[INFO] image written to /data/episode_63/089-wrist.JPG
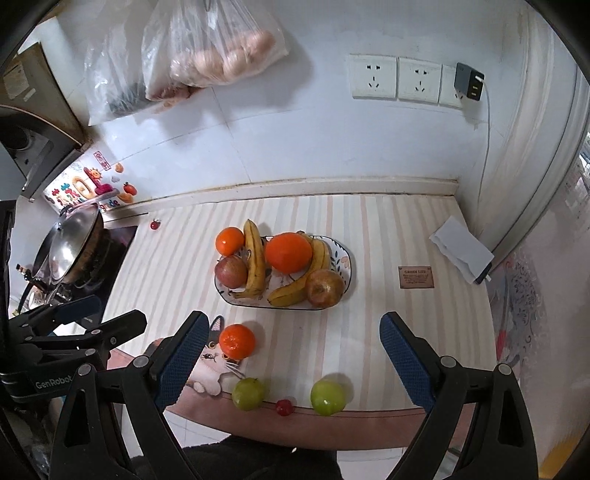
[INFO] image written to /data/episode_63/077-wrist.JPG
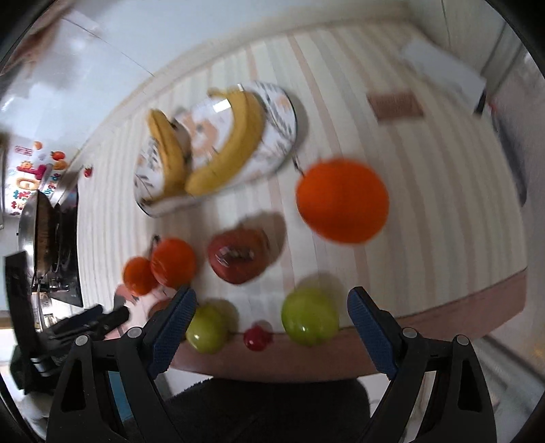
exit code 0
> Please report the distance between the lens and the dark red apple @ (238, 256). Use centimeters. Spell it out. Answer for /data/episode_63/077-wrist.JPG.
nineteen centimetres
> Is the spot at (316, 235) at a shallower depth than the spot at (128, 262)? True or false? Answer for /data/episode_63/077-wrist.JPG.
true
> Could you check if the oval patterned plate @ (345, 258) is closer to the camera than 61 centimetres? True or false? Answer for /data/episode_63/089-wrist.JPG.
true
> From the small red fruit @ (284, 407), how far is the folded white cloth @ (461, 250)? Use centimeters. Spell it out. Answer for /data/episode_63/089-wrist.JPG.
forty-six centimetres
